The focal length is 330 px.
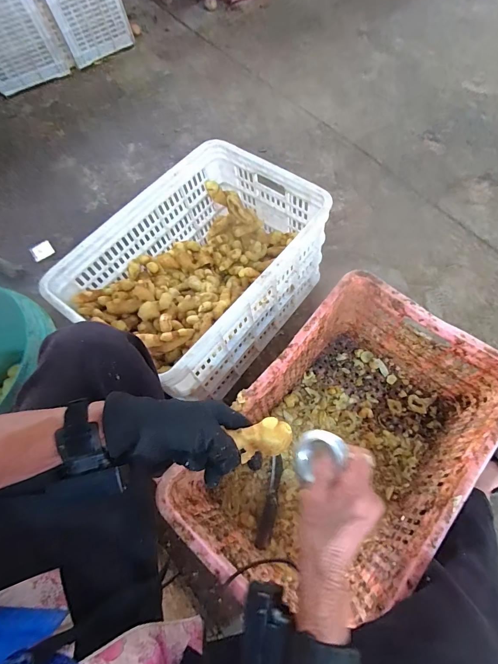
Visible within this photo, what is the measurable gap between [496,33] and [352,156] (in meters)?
0.976

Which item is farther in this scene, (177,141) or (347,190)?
(177,141)

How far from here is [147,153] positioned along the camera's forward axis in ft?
4.019

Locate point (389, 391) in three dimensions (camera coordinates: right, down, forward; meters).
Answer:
(0.335, 0.139, 0.754)

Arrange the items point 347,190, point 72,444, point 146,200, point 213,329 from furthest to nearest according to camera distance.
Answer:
point 347,190, point 146,200, point 213,329, point 72,444

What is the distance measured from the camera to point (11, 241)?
1159mm

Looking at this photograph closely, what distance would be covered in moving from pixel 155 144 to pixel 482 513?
1.394 meters

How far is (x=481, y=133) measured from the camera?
1.080 m

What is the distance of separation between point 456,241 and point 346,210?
335mm

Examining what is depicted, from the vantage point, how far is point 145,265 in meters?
0.805

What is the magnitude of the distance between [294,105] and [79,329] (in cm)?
120.4

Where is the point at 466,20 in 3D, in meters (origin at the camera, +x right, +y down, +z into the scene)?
(0.969, -1.380, 1.393)

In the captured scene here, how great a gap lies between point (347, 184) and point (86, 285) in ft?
2.676

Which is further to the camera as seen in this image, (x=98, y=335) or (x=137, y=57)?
(x=137, y=57)

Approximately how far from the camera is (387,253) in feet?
3.049

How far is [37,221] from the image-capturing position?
46.46 inches

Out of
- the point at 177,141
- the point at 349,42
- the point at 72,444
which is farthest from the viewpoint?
the point at 349,42

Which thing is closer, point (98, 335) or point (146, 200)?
point (98, 335)

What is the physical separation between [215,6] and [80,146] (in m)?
0.984

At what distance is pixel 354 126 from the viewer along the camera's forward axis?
1151 millimetres

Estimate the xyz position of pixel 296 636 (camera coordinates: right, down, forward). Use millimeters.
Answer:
(41, 249, 266)

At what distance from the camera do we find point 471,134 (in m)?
1.087

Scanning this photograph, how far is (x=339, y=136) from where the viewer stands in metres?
1.141
